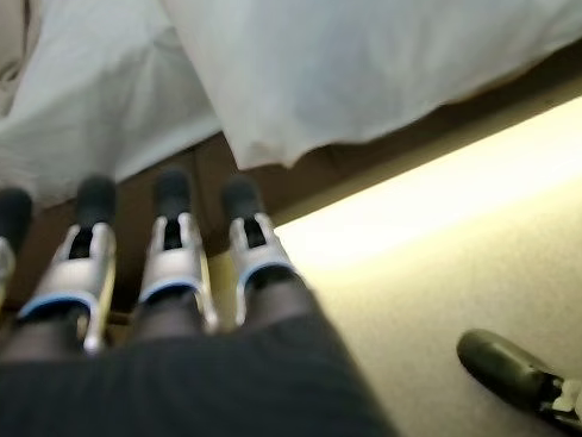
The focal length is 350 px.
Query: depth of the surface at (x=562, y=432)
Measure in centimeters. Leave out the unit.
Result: 44.7
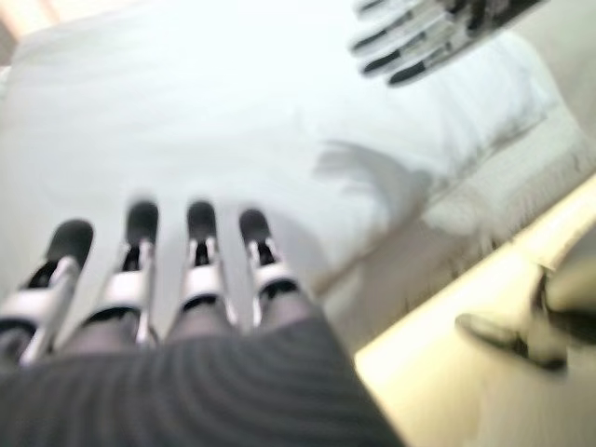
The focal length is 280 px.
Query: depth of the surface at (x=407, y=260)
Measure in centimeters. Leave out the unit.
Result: 34.5
